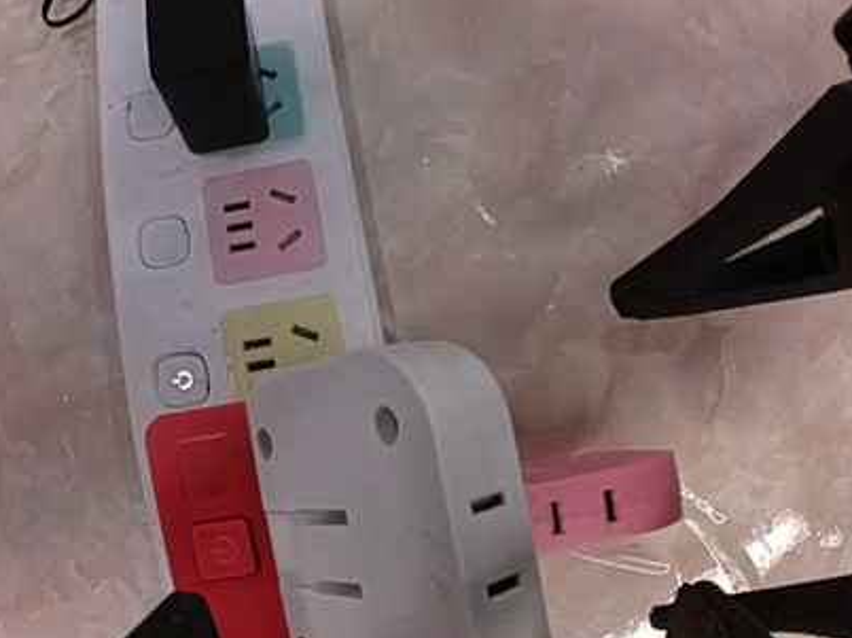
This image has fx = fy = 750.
<question>Going straight to the pink block seen at 592,497 from the black adapter, does the wrist move toward the image's right or left side?</question>
<answer>right</answer>
<question>If the photo is flipped horizontally, on which side of the pink block seen at 592,497 would the black adapter appear: right or left?</question>
<answer>right</answer>
<question>If the plug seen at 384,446 were put where the black adapter is and the black adapter where the plug is, would the black adapter be moving toward the camera?</question>
<answer>yes</answer>
